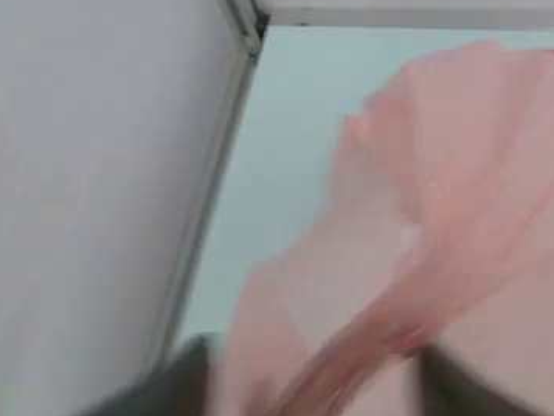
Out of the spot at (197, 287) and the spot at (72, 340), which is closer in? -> the spot at (72, 340)
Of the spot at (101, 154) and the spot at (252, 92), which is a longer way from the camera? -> the spot at (252, 92)
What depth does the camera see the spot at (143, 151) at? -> 19.1 in
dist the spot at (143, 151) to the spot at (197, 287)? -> 4.5 in
